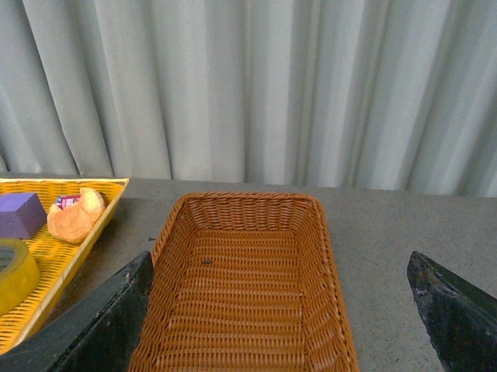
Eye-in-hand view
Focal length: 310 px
camera to the basket at [245, 294] distance pls
(Unit: centimetres)
about 41.9 centimeters
In which lateral direction, left or right, does the basket at [245, 294] sit relative to the gripper?
left
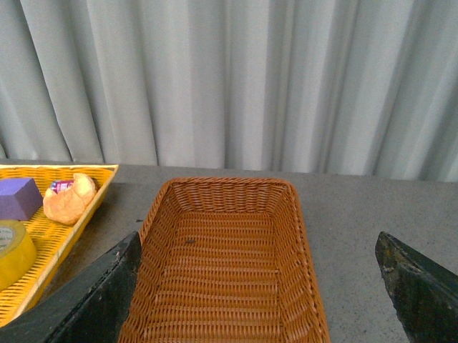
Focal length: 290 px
camera to the basket at [226, 274] distance pls
(Unit: centimetres)
about 41.4 centimeters
In which lateral direction, left or right, does the basket at [226, 274] sit relative to the gripper?
left
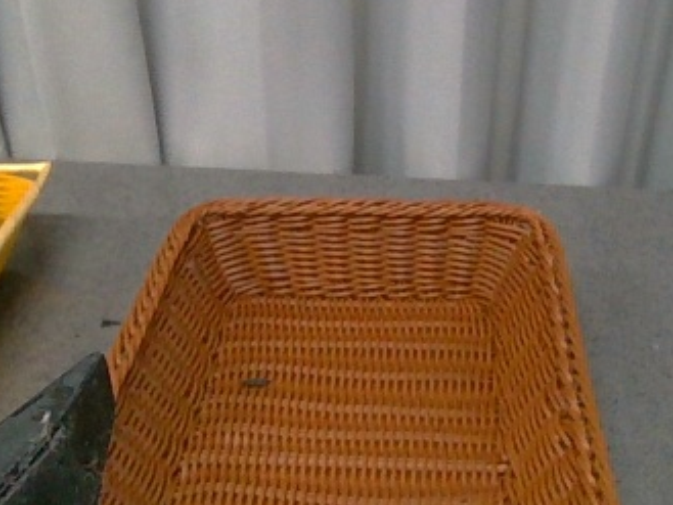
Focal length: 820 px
camera to the basket at [356, 469] distance pls
(Unit: centimetres)
about 42.0 centimeters
In which lateral direction, left or right, does the basket at [356, 469] sit relative to the gripper?
left
